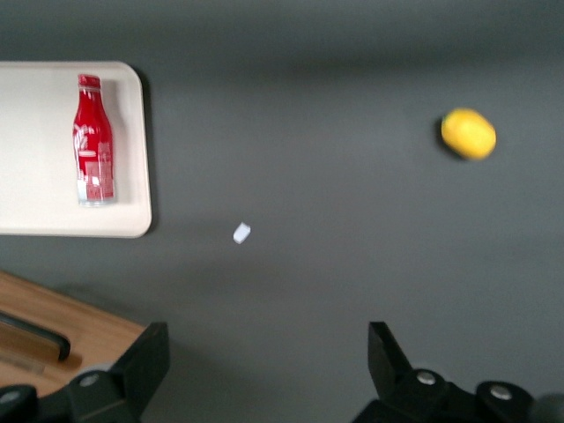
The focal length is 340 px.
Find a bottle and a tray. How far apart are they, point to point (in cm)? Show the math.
Bottle: at (93, 151), depth ≈ 50.5 cm
Tray: at (36, 142), depth ≈ 53.8 cm
Offset across the image ≈ 11.4 cm
Depth offset = 53.8 - 50.5 = 3.3 cm
Straight-line distance = sqrt(offset across the image^2 + depth offset^2) = sqrt(11.4^2 + 3.3^2) = 11.9 cm
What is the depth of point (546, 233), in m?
0.529
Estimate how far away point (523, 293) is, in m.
0.549
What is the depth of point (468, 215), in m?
0.529
